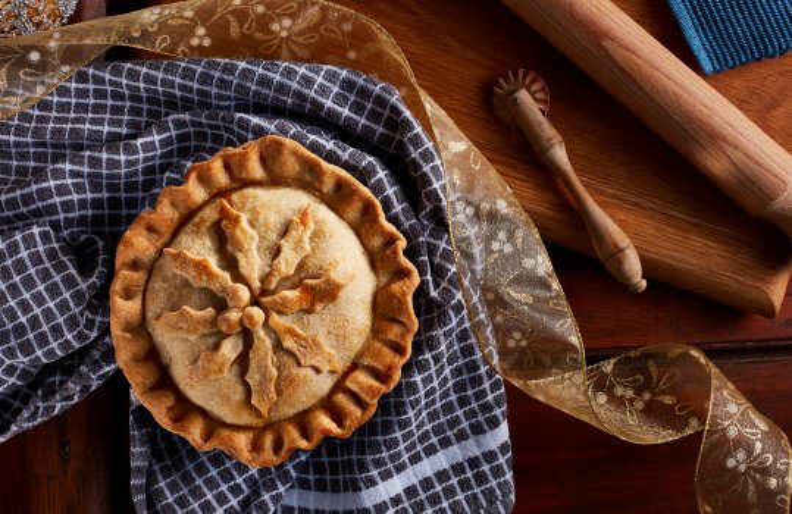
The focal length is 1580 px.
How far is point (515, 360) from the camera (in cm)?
111.4
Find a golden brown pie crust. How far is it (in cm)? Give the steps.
Location: (351, 378)
Endpoints: (234, 454), (296, 143)
Span in the image = sqrt((296 - 234)^2 + (454 - 143)^2) = 317 px
Real span ≈ 21.0 cm
Depth = focal length * real span / span in the image = 1580 * 21.0 / 317 = 104.7 cm
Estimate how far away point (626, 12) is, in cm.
117.1
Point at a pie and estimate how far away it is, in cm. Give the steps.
Location: (263, 303)
Endpoints: (219, 447), (307, 150)
Span in the image = sqrt((307 - 219)^2 + (447 - 150)^2) = 310 px
Real span ≈ 20.4 cm
Depth = focal length * real span / span in the image = 1580 * 20.4 / 310 = 104.0 cm
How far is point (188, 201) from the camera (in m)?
1.05
